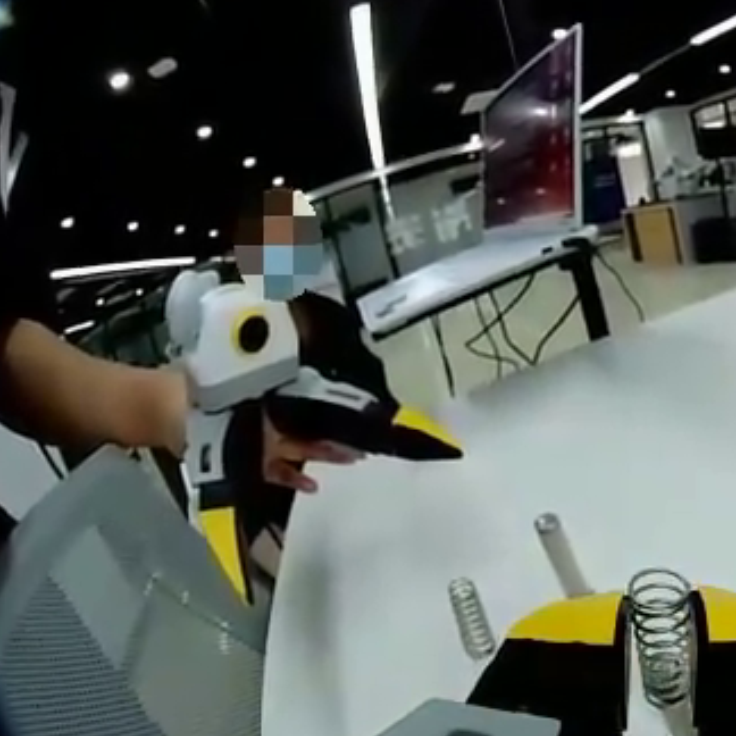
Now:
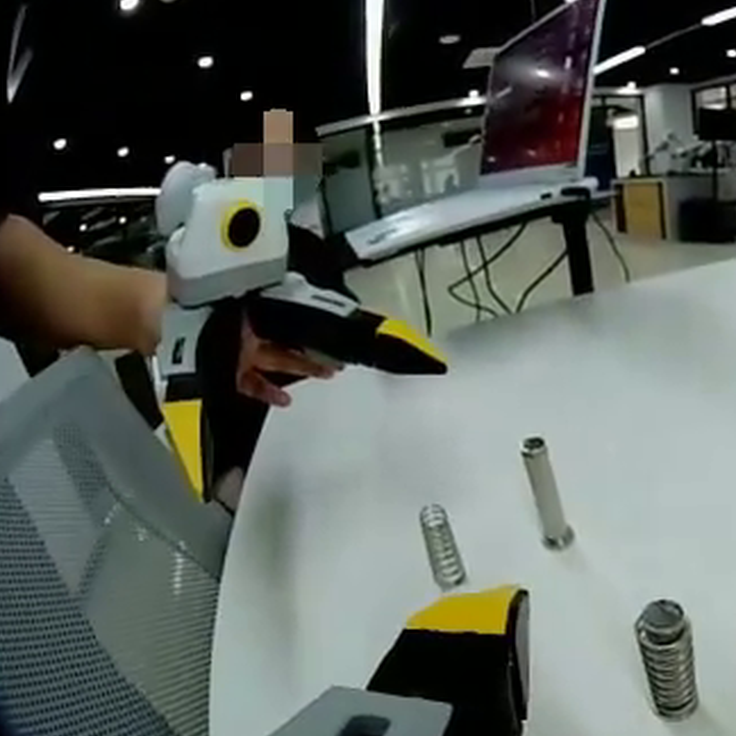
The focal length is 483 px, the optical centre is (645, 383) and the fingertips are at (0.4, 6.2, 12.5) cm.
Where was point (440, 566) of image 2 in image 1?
[470, 636]
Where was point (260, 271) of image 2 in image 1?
[274, 371]
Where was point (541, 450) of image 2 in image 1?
[556, 526]
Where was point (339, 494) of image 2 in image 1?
[373, 565]
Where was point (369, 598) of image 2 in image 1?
[407, 667]
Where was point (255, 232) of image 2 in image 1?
[265, 338]
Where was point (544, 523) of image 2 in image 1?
[567, 591]
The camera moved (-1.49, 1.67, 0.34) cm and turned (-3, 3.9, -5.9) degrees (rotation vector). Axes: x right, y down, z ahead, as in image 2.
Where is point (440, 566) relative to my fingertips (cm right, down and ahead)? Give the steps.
Same point in image 1: (470, 636)
Lens distortion: too large to triangulate
Depth by eye ≈ 20.7 cm
Right of the camera ≈ -10.0 cm
Down from the camera ≈ 8.9 cm
From the fingertips = (right, down, depth) - fingertips = (-10.0, 8.9, 20.7) - (0.4, 6.2, 12.5) = (-10.4, 2.7, 8.2) cm
Would the fingertips close on that exact spot? no
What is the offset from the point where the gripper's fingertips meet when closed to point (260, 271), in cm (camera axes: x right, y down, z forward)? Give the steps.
Same point in image 1: (274, 371)
Lens distortion: too large to triangulate
Depth by eye ≈ 20.1 cm
Right of the camera ≈ -21.6 cm
Down from the camera ≈ -6.3 cm
From the fingertips = (right, down, depth) - fingertips = (-21.6, -6.3, 20.1) - (0.4, 6.2, 12.5) = (-22.0, -12.5, 7.6) cm
Would the fingertips close on that exact spot? no
